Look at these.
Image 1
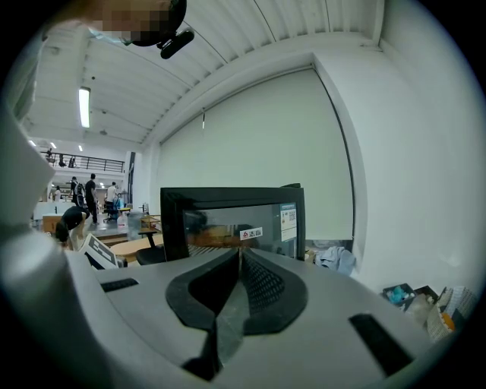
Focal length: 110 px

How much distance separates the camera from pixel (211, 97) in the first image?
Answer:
That's 4.7 ft.
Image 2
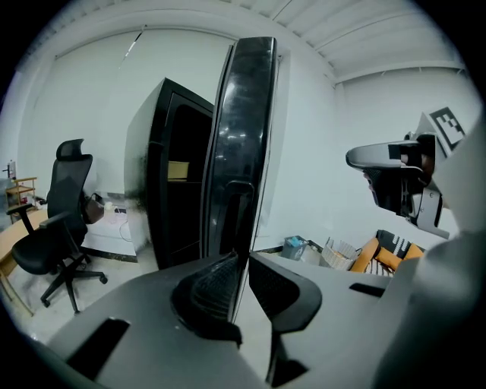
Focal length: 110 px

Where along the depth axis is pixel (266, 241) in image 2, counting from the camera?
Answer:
It's 4.0 ft away.
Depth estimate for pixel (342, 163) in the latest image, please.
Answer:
Somewhere near 4.2 ft.
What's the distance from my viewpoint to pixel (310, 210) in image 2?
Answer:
4.4 ft from the camera.
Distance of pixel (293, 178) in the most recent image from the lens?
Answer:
About 3.8 ft.
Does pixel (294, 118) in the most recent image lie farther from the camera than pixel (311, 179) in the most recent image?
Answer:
no
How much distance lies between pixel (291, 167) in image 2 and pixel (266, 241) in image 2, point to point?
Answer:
Approximately 2.8 ft.
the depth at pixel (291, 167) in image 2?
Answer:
3.7 ft or so.
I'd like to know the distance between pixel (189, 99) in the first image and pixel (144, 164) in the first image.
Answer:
They're about 7.9 ft apart.
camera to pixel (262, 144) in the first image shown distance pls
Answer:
Its depth is about 3.9 ft.
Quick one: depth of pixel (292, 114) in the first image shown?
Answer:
Roughly 3.4 ft.
